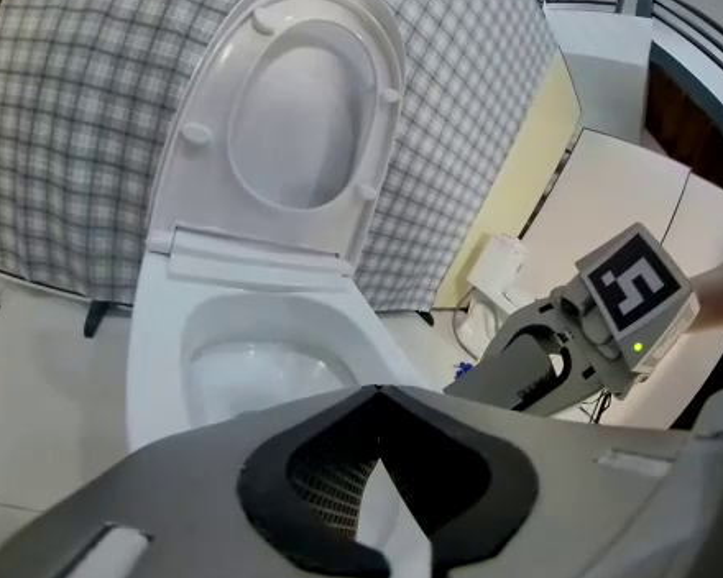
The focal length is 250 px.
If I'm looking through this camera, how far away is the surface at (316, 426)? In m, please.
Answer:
Roughly 0.074 metres.
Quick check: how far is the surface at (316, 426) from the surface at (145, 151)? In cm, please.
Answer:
Roughly 68.6 centimetres.
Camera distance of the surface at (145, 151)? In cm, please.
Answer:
Roughly 41.1 centimetres.
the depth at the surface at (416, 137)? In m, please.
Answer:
Roughly 0.722 metres.
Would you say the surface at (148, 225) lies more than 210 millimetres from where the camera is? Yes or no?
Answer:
Yes.
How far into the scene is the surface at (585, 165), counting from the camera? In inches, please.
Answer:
Roughly 49.0 inches.
